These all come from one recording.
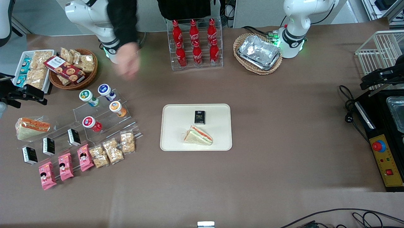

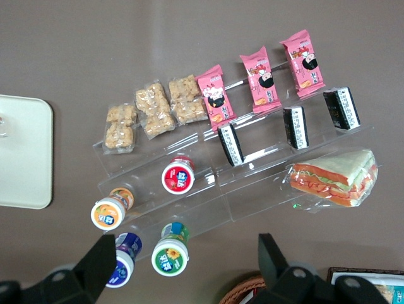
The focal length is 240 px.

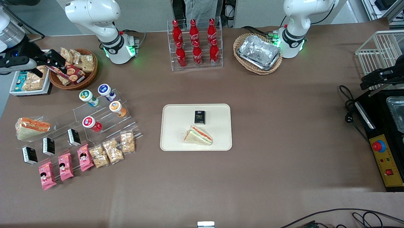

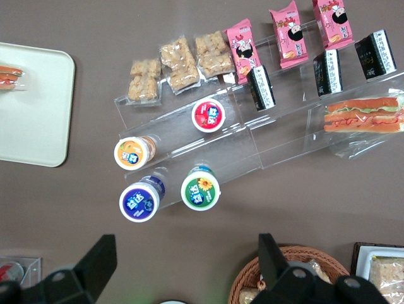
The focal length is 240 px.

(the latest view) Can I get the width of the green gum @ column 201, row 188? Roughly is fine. I'd put it at 2 inches.
